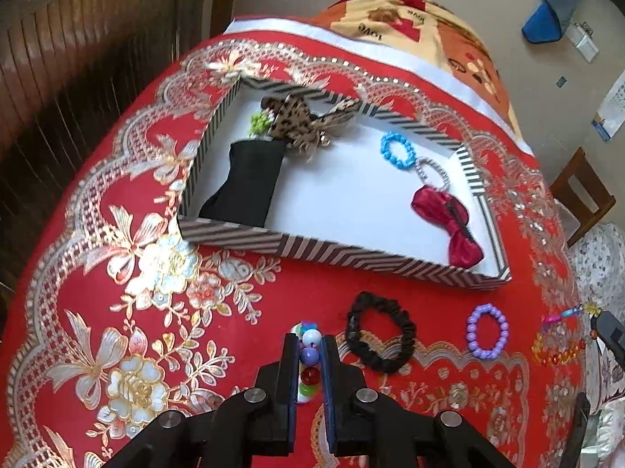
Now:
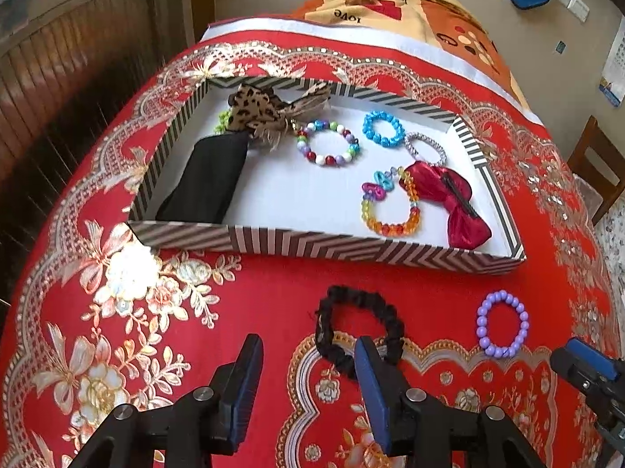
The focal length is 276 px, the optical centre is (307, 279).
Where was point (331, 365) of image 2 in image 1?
[357, 359]
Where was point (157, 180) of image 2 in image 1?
[198, 177]
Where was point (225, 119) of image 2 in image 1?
[258, 122]
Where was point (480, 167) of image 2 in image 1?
[478, 195]
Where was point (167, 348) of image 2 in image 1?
[211, 342]
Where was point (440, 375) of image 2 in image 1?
[439, 370]
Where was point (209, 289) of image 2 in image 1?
[251, 287]
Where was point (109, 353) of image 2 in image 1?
[146, 346]
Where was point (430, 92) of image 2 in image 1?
[437, 117]
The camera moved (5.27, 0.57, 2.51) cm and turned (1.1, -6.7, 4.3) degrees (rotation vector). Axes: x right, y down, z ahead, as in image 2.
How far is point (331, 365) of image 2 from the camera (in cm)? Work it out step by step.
In image 1: (357, 359)
Lens distortion: small
With the camera's turn undone = (357, 359) rotated by (-1.1, 6.7, -4.3) degrees = (398, 362)
Disparity in x = 398 - 331 = 67 px
Pixels from centre = 398 - 307 = 91 px
Depth = (focal length * move right - pixels from centre * move ahead) / disparity = (276 * 5.27 - 91 * 2.51) / 67 = (1454.52 - 228.41) / 67 = 1226.11 / 67 = 18.3 cm
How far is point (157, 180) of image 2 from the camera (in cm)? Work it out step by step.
In image 1: (198, 177)
Lens distortion: too large to triangulate
Estimated depth ≈ 19.7 cm
